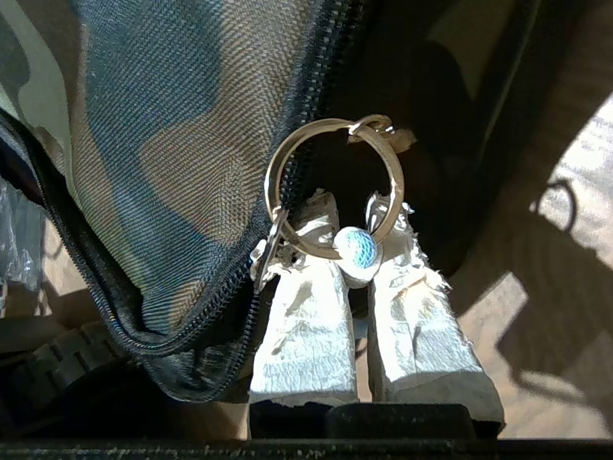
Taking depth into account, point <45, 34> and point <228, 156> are 10.0 cm apart.
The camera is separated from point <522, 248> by 22.0 cm.
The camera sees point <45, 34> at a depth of 15.5 cm.
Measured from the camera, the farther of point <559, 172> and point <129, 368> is point <129, 368>.
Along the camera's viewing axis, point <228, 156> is 11.7 cm out.
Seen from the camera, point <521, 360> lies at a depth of 22.5 cm.
